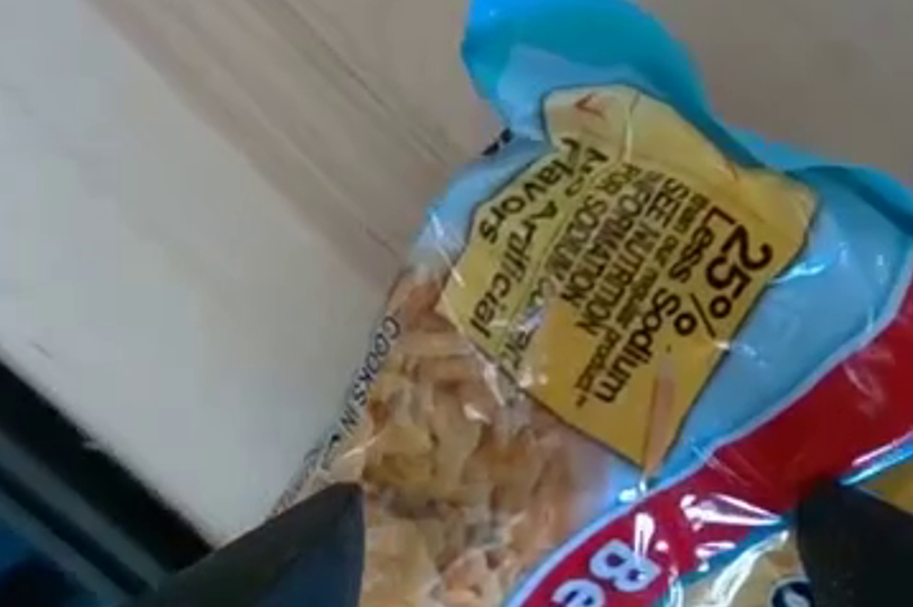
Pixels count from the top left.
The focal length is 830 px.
Expressed in the hand's own frame, the displacement to the packet is 9 millimeters right, 28 millimeters up and 5 millimeters back.
